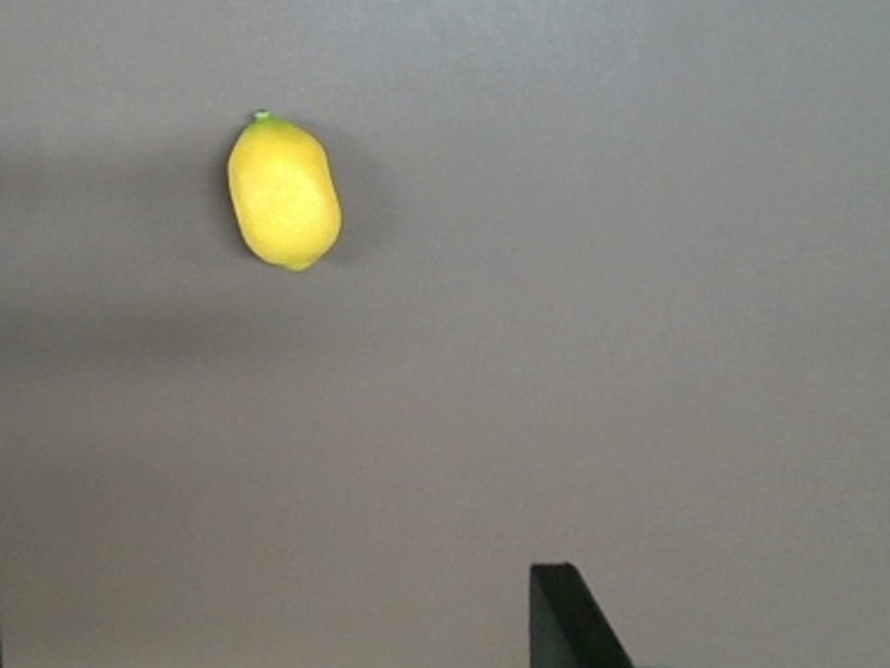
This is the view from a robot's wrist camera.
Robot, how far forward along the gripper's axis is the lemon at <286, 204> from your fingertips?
It's 13.6 inches.
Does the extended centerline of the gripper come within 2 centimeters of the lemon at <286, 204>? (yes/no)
no
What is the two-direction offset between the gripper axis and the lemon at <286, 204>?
The gripper should go 0.3 inches to the left and 1.8 inches up.
